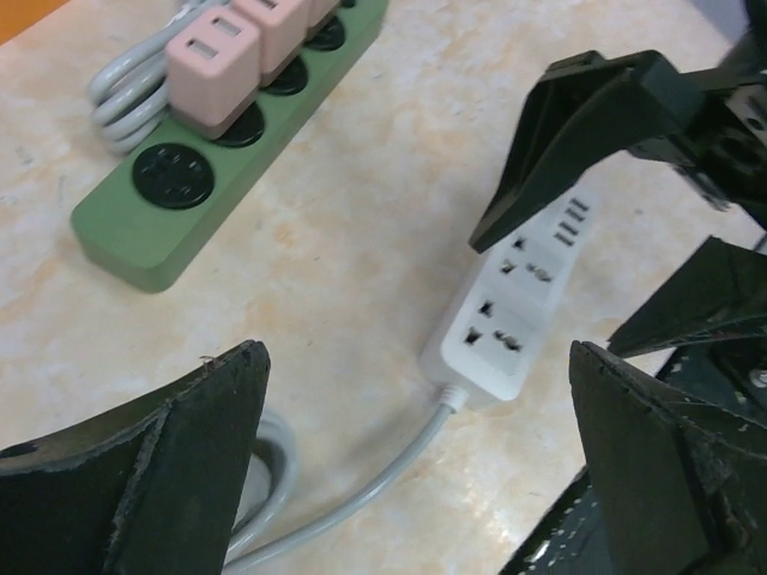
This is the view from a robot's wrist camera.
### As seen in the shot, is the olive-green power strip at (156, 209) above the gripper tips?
Yes.

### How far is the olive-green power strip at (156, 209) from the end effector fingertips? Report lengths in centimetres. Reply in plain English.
Distance from the fingertips to the olive-green power strip at (156, 209): 15.9 centimetres.

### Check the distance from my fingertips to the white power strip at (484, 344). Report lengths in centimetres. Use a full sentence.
The white power strip at (484, 344) is located 12.4 centimetres from the end effector's fingertips.

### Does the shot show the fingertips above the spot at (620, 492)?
Yes.

